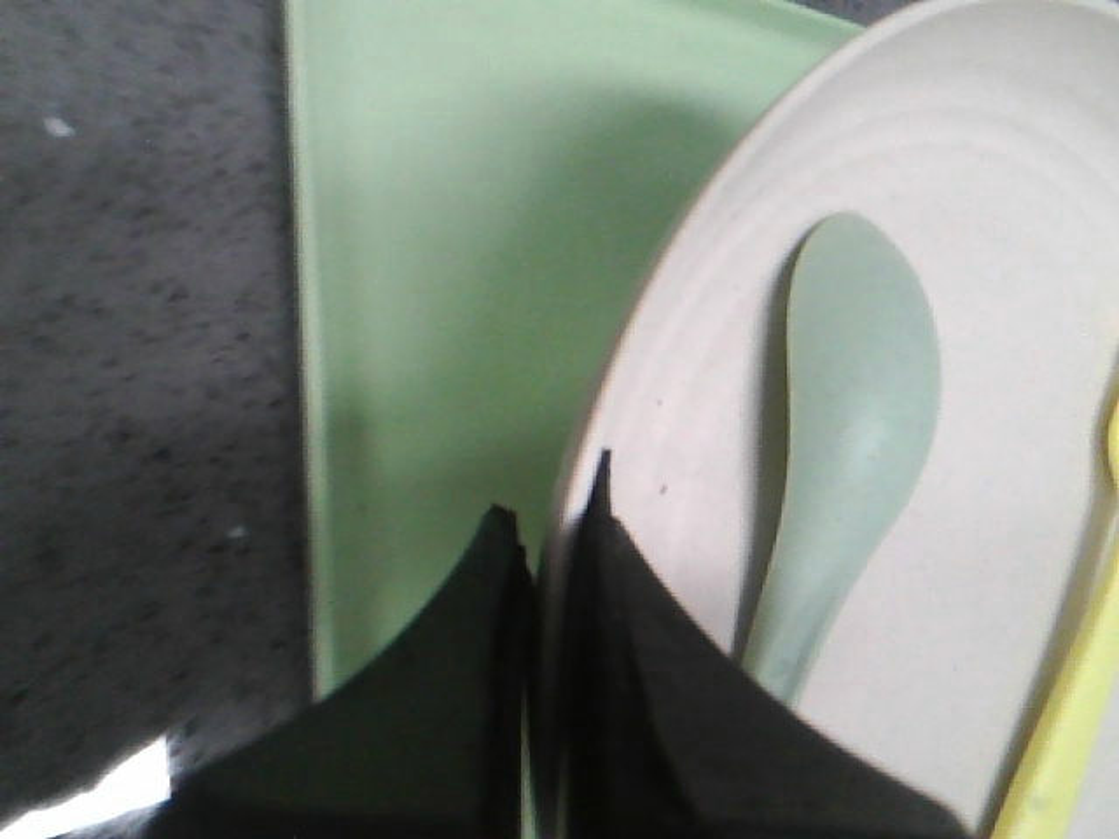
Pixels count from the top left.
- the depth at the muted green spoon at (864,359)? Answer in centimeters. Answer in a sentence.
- The camera is separated from the muted green spoon at (864,359) by 18 centimeters.
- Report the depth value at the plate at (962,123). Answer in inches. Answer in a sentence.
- The plate at (962,123) has a depth from the camera of 7 inches.
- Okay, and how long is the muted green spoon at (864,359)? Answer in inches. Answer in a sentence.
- Lengthwise, the muted green spoon at (864,359) comes in at around 3 inches.
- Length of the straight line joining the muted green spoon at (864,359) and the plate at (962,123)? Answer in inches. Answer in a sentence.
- The muted green spoon at (864,359) and the plate at (962,123) are 2 inches apart.
